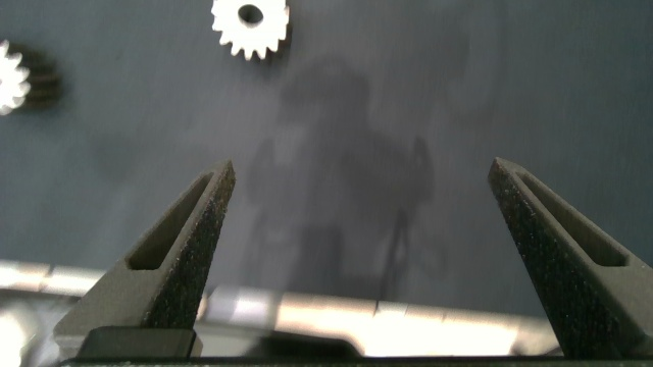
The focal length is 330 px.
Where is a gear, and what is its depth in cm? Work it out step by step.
Pixel: (250, 21)
Edges: (214, 30), (286, 30)
Span in the image = 286 - 214 = 72 px
Real span ≈ 4.0 cm
Distance from the camera = focal length * real span / span in the image = 330 * 4.0 / 72 = 18.3 cm
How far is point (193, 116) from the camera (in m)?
0.222
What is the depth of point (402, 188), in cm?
24.2
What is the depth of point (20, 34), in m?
0.204
